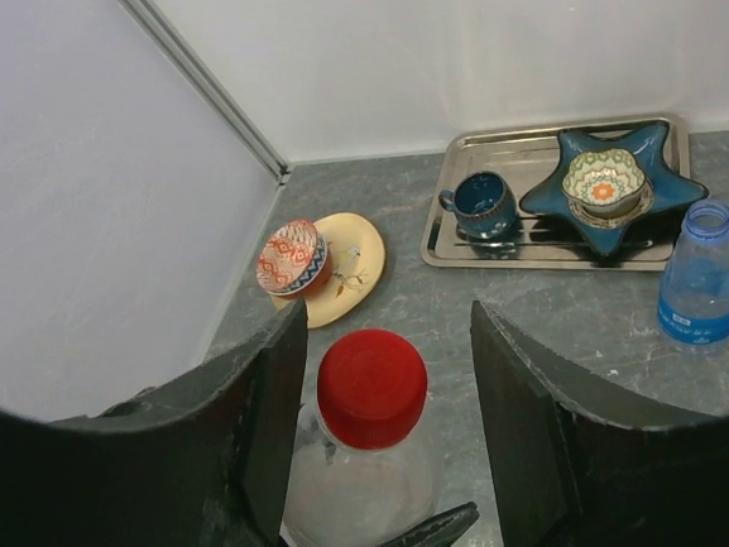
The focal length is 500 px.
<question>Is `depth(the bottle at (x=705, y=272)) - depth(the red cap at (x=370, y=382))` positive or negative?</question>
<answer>positive</answer>
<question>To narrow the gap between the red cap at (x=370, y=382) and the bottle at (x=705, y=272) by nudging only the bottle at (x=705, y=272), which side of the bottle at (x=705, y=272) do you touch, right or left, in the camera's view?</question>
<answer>right</answer>
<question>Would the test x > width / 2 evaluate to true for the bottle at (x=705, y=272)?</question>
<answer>yes</answer>
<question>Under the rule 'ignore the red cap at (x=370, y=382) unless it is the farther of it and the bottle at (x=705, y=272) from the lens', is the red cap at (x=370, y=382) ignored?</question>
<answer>yes</answer>
